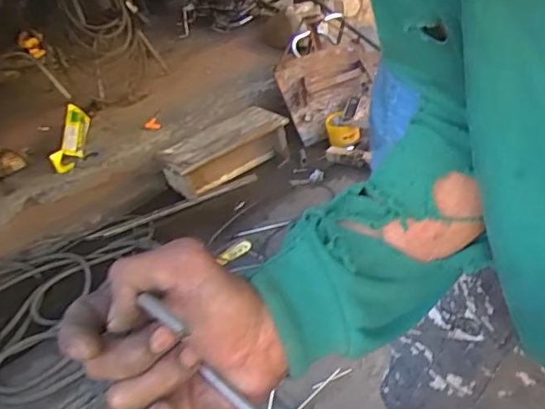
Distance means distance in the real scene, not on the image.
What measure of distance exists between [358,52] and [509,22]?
1.858m

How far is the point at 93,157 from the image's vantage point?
5.862 feet

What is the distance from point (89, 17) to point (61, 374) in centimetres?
121.7

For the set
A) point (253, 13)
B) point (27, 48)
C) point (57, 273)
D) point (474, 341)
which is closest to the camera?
point (474, 341)

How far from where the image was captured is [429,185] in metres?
0.297

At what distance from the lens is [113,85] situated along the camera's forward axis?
6.705ft

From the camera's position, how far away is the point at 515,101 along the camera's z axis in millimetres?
221

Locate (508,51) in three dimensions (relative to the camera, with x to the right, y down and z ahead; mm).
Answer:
(100, -65, 208)

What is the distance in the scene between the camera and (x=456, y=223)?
29.9 cm

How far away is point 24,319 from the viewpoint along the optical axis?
56.69 inches

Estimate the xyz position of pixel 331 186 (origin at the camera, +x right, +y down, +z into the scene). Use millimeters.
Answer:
(191, -58, 1631)

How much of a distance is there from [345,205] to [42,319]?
1349 millimetres

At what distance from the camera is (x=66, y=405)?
1.160 metres

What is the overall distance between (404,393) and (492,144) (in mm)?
422

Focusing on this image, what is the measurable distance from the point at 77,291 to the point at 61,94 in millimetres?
897

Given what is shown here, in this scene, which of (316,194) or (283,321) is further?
(316,194)

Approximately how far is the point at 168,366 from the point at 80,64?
6.637ft

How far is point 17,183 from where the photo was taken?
5.477 feet

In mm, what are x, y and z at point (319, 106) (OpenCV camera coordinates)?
(182, -362, 1914)

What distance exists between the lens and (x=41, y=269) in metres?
1.620

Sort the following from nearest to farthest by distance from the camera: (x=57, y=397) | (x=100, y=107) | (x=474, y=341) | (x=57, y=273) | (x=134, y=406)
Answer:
(x=134, y=406), (x=474, y=341), (x=57, y=397), (x=57, y=273), (x=100, y=107)

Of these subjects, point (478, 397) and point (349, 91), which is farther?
point (349, 91)
